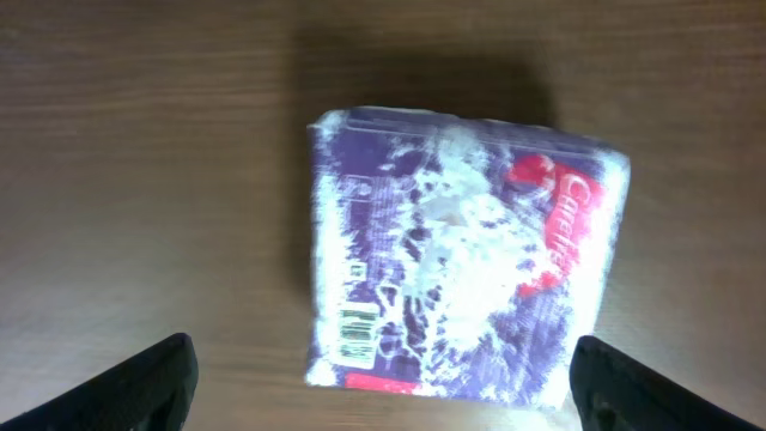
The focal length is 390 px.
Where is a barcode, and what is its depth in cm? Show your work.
Location: (357, 348)
Endpoints: (339, 333), (375, 336)
Size in the image = sqrt((375 - 339)**2 + (336 - 333)**2) = 36 px
Physical size ~ 1.5 cm
Distance = focal length * physical size / size in the image = 390 * 1.5 / 36 = 16.2 cm
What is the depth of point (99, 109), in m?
0.214
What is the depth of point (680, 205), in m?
0.199
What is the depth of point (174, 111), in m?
0.211
